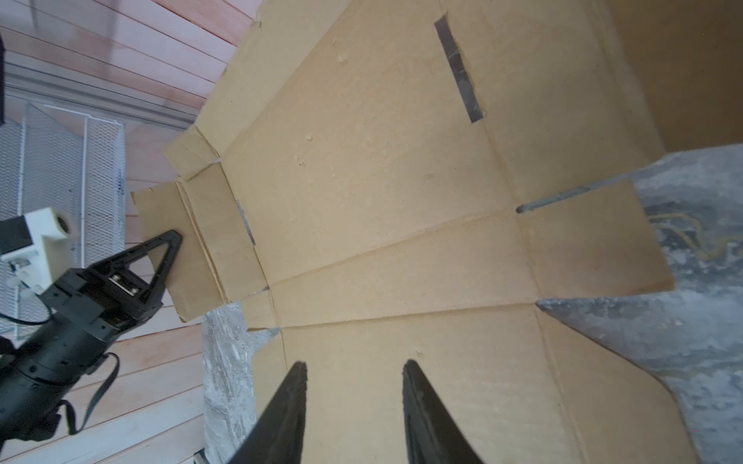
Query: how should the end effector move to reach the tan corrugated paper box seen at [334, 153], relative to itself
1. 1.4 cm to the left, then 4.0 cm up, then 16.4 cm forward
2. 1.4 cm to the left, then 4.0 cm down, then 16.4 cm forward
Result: 1.
